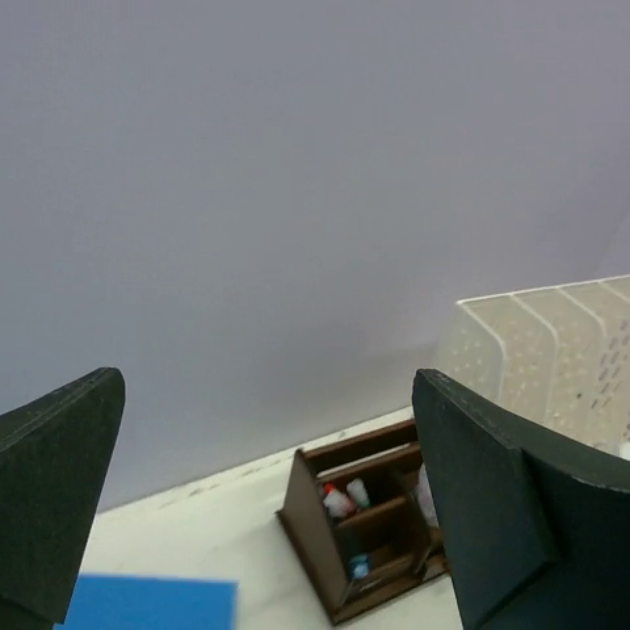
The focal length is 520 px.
(1) how wide would u say the dark wooden organizer at pixel <404, 550> is
Solution: 15.2 centimeters
(2) Along the viewing direction, how far away is the dark wooden organizer at pixel <404, 550>?
Solution: 57.3 centimeters
